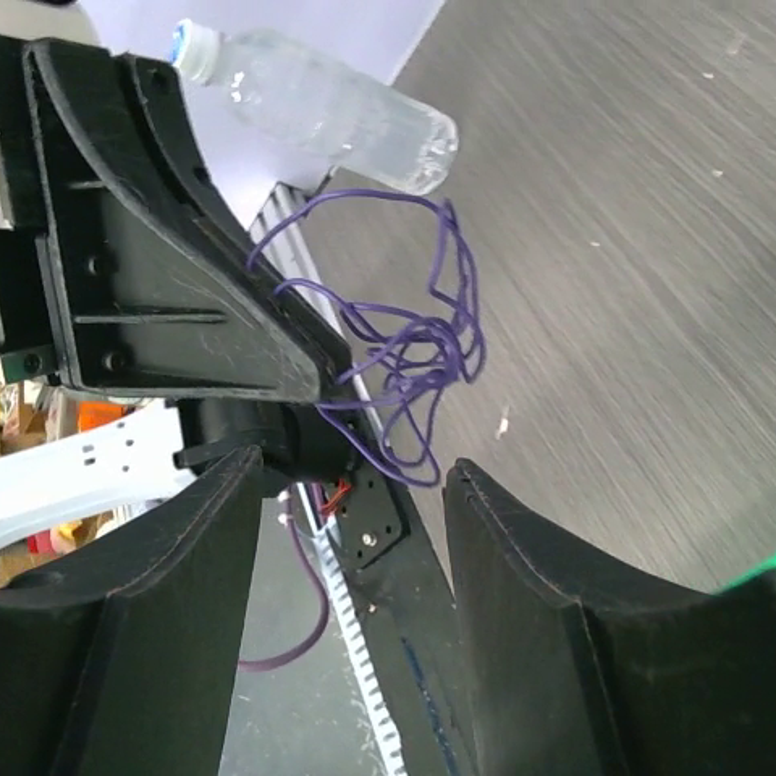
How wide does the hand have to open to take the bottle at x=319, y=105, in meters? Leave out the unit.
0.060
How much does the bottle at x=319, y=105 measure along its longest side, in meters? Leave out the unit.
0.210
